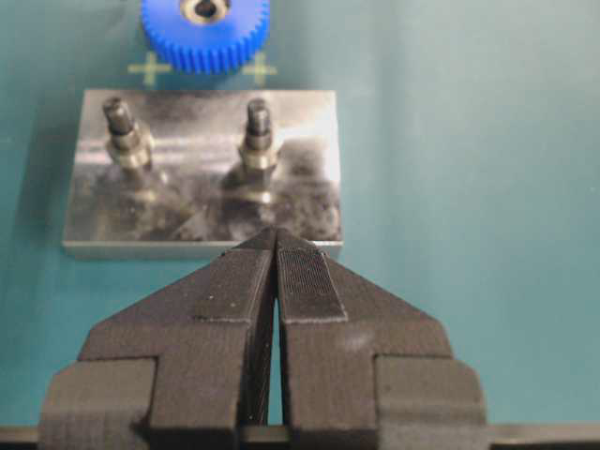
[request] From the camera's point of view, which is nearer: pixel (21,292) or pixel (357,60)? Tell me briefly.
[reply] Pixel (21,292), it seems.
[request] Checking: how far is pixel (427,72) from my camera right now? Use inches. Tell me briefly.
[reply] Somewhere near 14.1 inches.
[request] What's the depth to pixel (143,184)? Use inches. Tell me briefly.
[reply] It's about 11.5 inches away.
